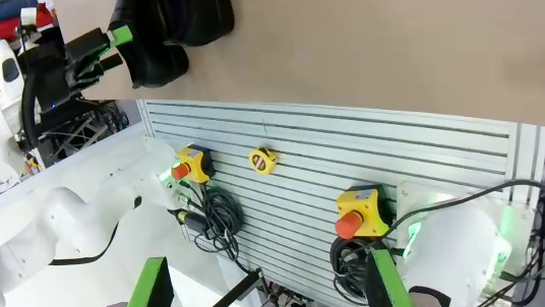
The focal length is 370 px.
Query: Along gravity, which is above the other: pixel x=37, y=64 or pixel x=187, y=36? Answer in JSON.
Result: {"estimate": "pixel x=37, y=64"}
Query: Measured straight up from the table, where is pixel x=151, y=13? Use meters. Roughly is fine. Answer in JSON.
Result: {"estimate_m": 0.04}
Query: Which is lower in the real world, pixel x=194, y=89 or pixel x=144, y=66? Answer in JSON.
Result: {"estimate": "pixel x=194, y=89"}
